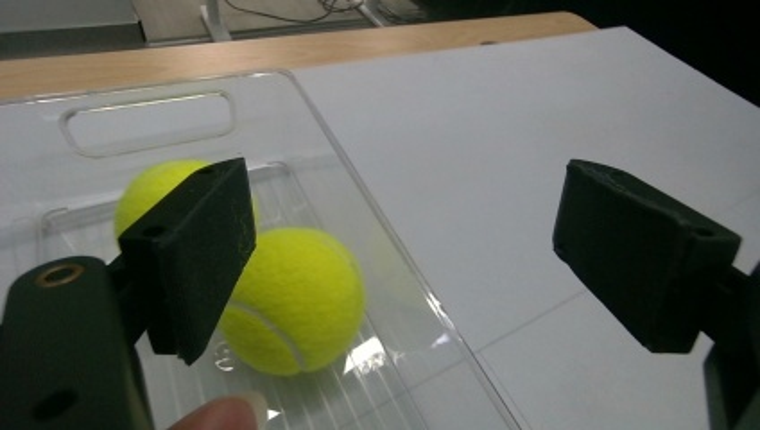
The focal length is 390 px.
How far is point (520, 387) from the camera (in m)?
0.21
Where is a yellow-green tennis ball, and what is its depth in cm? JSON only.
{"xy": [294, 312], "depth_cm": 15.7}
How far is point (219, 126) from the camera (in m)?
0.25
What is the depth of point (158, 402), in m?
0.17
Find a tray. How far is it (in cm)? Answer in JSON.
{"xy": [85, 138], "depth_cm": 21.4}
